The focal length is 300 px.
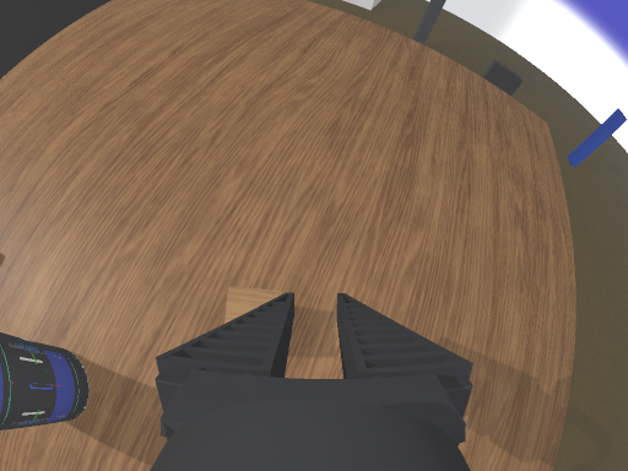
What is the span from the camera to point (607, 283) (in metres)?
1.370

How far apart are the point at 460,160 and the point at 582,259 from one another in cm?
184.5

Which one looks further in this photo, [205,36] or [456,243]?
[205,36]

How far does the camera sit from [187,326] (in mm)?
226

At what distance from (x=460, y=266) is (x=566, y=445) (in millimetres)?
1605

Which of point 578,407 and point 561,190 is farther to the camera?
point 578,407

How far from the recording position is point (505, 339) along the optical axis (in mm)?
275

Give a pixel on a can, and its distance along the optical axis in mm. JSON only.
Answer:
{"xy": [39, 384], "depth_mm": 117}

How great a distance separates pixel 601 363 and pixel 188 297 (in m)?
2.153

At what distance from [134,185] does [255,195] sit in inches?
5.17

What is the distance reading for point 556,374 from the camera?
265 mm

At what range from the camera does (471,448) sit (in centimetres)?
21.7

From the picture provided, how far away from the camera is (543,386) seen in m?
0.256

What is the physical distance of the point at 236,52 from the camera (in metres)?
0.398

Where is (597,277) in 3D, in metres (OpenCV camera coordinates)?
(1.914, 0.285, 1.364)

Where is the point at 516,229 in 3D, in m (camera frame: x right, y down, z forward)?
(0.280, -0.008, 0.349)

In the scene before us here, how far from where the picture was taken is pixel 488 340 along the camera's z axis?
271 millimetres

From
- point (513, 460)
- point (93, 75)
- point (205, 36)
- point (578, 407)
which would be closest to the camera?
point (513, 460)
